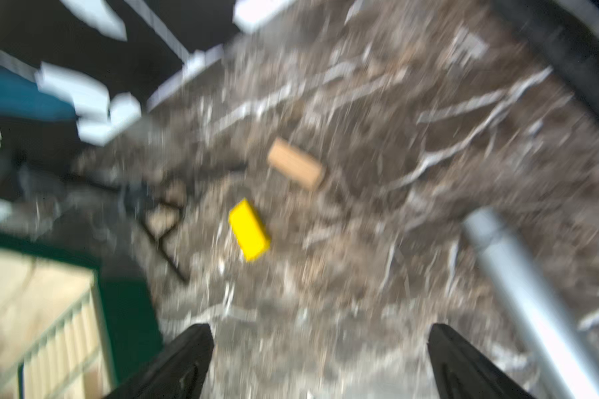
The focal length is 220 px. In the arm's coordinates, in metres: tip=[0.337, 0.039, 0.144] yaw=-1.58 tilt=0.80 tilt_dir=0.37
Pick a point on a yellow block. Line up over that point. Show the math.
Yellow block: pixel (254, 240)
Where the gripper would land: (368, 298)
Error right in the image ≈ -0.123 m
Error up in the image ≈ 0.056 m
Image right, in the arm's axes = (cos(yaw), sin(yaw)) = (cos(-1.58), sin(-1.58)) = (-0.009, -1.000)
Image up, in the arm's axes = (-sin(yaw), cos(yaw)) = (1.000, -0.009)
Move = error right × image right + error up × image up = -0.123 × (-0.009, -1.000) + 0.056 × (1.000, -0.009) = (0.057, 0.122) m
Target = tip + move = (0.337, 0.039) + (0.057, 0.122) = (0.394, 0.161) m
Length of the move = √(0.057² + 0.122²) = 0.135 m
Lined up before moving (within 0.02 m)? 0.135 ≥ 0.02, so no
